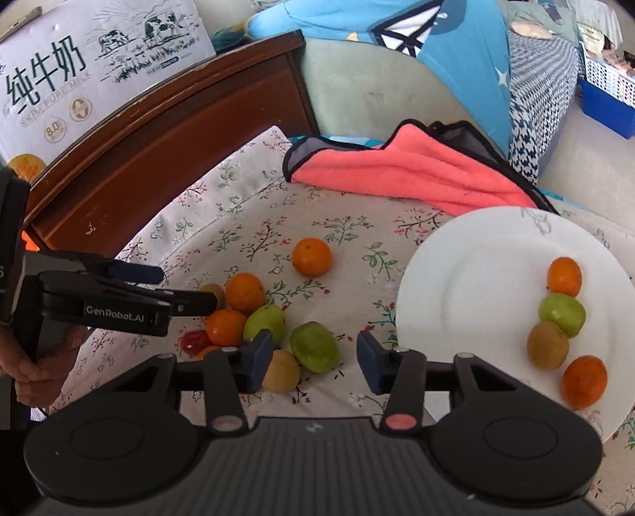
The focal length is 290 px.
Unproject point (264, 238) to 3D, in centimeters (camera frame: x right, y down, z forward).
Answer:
(-4.9, -2.9, 29.7)

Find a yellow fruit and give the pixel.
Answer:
(283,372)

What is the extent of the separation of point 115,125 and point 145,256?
0.17 meters

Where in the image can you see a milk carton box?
[79,68]

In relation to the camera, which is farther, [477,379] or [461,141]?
[461,141]

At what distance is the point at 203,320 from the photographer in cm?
24.7

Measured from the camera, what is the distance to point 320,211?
305mm

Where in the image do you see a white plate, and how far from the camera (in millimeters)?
[468, 278], 196 millimeters

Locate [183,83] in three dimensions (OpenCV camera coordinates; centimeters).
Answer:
(-15.6, -22.4, 28.5)

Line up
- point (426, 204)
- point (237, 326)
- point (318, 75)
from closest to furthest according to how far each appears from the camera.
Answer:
point (237, 326) → point (426, 204) → point (318, 75)

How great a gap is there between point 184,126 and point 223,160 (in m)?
0.07

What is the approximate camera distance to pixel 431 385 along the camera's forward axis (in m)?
0.09

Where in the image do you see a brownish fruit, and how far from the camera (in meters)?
(548, 345), 0.126 meters

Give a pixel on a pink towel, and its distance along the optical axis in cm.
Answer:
(405,171), 27.7 cm

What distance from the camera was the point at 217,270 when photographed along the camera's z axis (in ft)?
0.93

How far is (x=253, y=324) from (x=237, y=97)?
0.32m

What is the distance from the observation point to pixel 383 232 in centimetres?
26.3

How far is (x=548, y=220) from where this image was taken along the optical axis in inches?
7.60

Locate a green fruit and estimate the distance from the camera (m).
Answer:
(562,314), 0.132 m

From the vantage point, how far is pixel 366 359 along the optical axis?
0.361 ft

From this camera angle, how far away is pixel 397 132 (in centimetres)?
30.6

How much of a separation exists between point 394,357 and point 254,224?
10.04 inches
